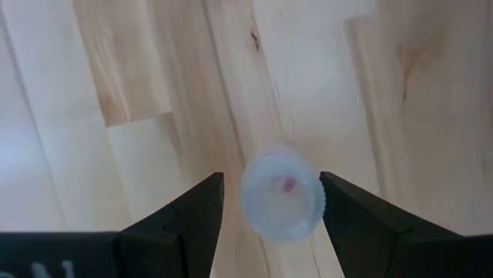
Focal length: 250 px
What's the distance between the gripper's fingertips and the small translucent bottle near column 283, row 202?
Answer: 2.0 cm.
